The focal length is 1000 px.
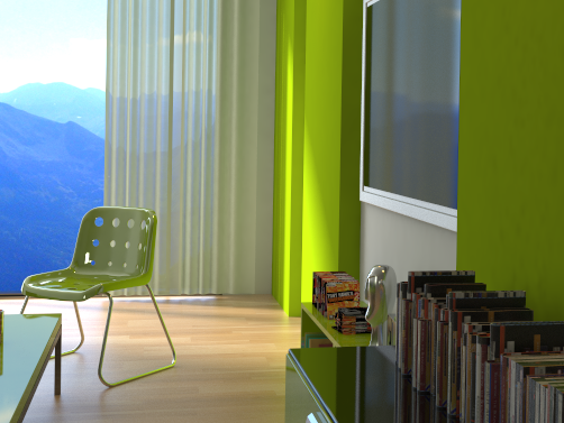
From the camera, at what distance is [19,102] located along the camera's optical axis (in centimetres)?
1283

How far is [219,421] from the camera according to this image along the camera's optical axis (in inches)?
159

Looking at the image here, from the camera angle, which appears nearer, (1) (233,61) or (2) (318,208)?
(2) (318,208)

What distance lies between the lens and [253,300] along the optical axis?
688 centimetres

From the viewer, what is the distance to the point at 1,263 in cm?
1295

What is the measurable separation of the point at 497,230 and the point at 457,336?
59 cm

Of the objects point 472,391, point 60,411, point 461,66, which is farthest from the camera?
point 60,411

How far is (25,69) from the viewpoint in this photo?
12801 mm

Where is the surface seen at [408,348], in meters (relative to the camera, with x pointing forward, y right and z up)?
(2.32, 0.29, -0.32)

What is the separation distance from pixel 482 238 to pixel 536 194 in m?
0.39

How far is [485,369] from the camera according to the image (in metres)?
1.72

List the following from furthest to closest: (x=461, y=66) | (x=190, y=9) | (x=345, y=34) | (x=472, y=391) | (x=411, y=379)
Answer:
(x=190, y=9), (x=345, y=34), (x=461, y=66), (x=411, y=379), (x=472, y=391)

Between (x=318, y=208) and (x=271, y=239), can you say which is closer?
(x=318, y=208)

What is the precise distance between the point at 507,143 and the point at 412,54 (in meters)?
1.23

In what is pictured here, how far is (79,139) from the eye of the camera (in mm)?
12974

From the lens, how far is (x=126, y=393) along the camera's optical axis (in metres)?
4.47

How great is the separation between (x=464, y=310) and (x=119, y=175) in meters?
5.04

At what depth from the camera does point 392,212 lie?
4.02 m

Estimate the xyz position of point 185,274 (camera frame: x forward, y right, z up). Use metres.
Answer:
(6.94, -0.65, -0.42)

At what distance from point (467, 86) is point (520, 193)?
1.64 feet

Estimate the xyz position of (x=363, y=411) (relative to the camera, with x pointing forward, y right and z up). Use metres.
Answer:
(2.04, 0.17, -0.40)

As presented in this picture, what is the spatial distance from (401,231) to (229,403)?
3.53 feet

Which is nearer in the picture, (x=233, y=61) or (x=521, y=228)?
(x=521, y=228)
